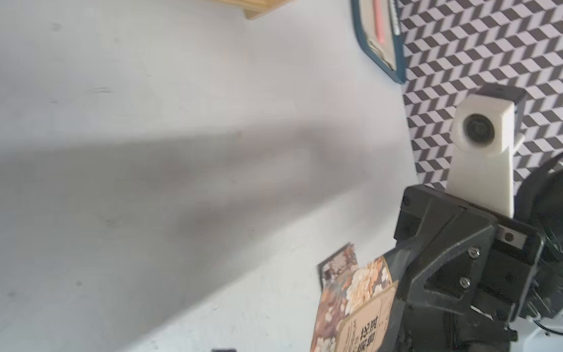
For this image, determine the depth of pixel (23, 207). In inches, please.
~6.7 inches
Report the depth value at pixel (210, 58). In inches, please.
~10.6 inches
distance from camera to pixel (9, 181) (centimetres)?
~16.7 centimetres
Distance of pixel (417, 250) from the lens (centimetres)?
~18.8 centimetres
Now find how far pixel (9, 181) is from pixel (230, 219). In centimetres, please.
~12.9 centimetres
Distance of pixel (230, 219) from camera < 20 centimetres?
nope
